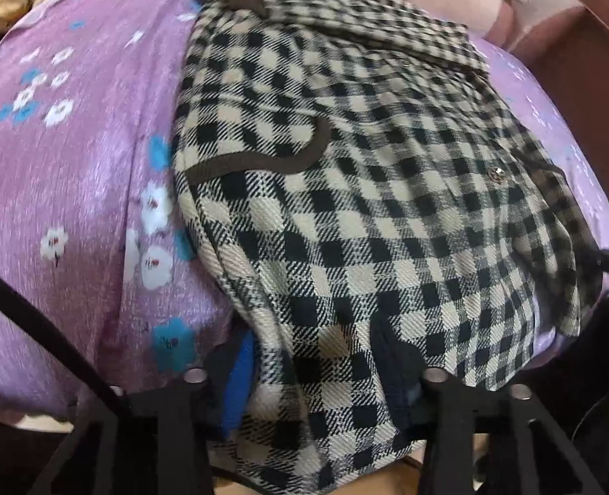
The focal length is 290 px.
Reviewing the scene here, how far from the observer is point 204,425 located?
6.3 cm

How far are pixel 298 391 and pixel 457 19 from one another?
84.7cm

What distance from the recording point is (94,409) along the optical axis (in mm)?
57

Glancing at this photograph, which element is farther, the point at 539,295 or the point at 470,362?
the point at 539,295

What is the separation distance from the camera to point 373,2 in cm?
30.0

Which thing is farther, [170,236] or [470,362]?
[470,362]

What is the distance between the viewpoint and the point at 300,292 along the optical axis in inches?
5.12

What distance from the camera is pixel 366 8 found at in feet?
0.92

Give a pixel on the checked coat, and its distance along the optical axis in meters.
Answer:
(366, 211), 0.161 meters

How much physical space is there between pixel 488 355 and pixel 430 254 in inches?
3.52

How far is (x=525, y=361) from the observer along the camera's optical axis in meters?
0.19

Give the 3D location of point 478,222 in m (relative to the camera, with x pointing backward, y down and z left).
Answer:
(-0.178, -0.017, -0.120)

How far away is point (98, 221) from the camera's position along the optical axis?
122 millimetres

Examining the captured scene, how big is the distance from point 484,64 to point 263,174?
0.41 meters

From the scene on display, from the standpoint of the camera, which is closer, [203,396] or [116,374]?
[203,396]

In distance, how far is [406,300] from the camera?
146 mm

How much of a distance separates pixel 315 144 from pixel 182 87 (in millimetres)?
97

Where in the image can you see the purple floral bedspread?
(56, 163)

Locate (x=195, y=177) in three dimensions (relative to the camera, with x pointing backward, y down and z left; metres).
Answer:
(-0.135, -0.034, 0.054)
